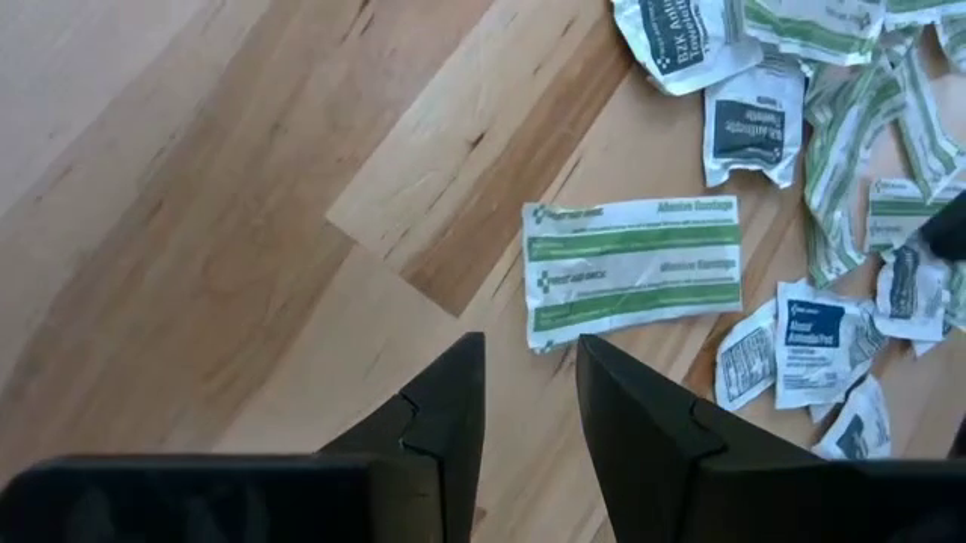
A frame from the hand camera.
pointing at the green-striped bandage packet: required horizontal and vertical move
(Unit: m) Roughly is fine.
0.04 m right and 0.00 m up
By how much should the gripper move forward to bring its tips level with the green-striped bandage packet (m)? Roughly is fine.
0.06 m
